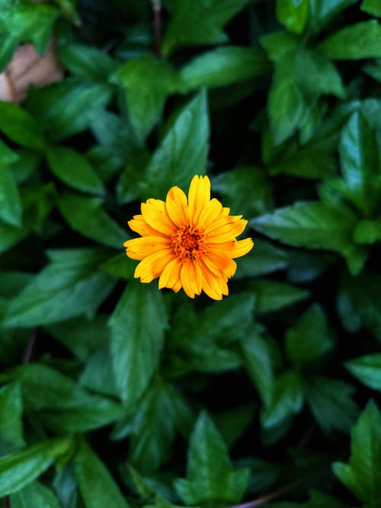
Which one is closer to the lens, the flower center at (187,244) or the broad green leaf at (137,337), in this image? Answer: the flower center
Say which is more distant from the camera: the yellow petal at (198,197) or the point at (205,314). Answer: the point at (205,314)
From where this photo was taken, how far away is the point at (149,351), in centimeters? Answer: 23.6 cm
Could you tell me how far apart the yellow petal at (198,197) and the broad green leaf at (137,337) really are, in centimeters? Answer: 5.1 cm
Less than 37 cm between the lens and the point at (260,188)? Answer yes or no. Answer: yes
